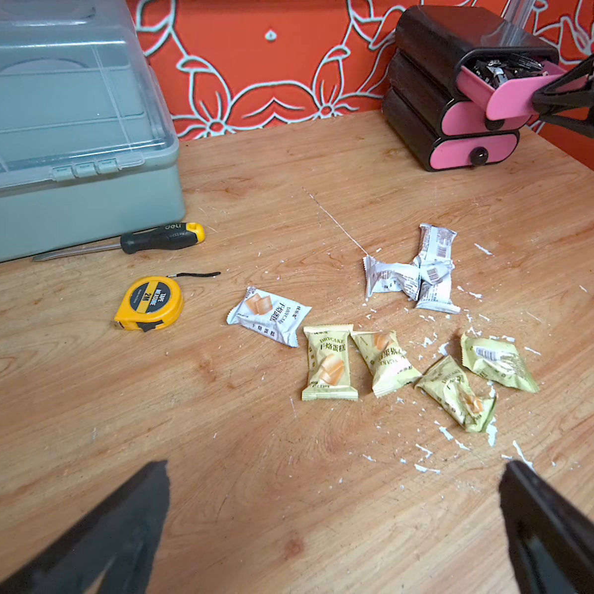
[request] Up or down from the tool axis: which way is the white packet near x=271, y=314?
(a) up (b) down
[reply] b
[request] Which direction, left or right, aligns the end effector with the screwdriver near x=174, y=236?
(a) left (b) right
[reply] a
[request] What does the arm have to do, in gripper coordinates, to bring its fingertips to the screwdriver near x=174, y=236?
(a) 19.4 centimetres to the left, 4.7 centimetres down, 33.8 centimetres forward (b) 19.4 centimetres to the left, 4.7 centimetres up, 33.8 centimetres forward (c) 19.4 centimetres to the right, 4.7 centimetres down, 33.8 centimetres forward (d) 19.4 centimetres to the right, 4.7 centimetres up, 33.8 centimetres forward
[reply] a
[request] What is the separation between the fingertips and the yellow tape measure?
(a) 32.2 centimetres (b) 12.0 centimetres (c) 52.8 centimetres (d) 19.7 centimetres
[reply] a
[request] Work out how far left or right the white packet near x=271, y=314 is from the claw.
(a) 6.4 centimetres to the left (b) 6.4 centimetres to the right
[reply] a
